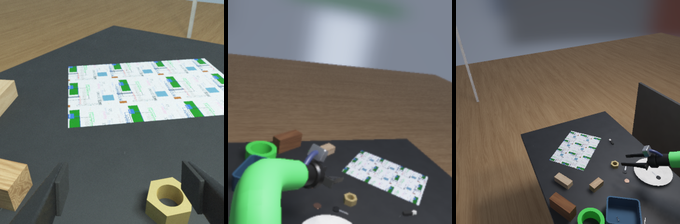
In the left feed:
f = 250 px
[request] Tell me the distance from the viewpoint to the spot at x=25, y=146.
1: 457 mm
2: 313 mm
3: 978 mm
4: 669 mm
[reply] 2: 313 mm
[request] what is distance between the nut at x=164, y=211 and the spot at x=14, y=84
1: 605 mm
2: 1193 mm
3: 306 mm
[reply] 3: 306 mm
[request] whats closer to the camera the spot at x=14, y=84 or the nut at x=164, y=211
1: the nut at x=164, y=211
2: the spot at x=14, y=84
[reply] 1: the nut at x=164, y=211
[request] Is the spot at x=53, y=150 more in the foreground than the spot at x=15, y=83?
1: No
2: Yes
[reply] 2: Yes
[request] Is the spot at x=186, y=62 out past 230 mm from the camera?
1: Yes
2: No
[reply] 1: Yes
